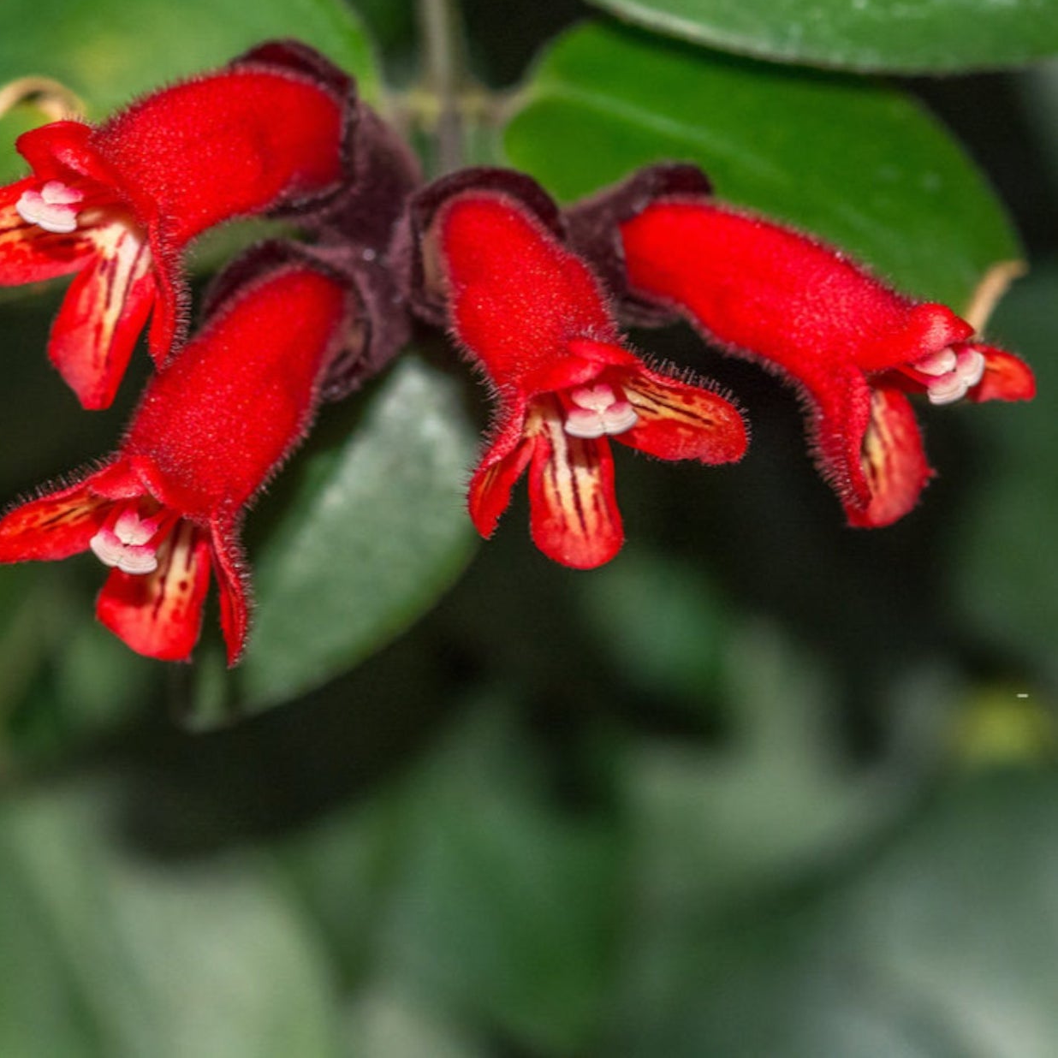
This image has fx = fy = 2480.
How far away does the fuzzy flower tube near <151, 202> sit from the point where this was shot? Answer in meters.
0.235 meters
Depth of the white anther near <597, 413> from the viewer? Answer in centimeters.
23.1 centimeters
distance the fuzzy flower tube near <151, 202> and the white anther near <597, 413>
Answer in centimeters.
4.7 centimeters
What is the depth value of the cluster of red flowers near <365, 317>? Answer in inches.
10.3 inches
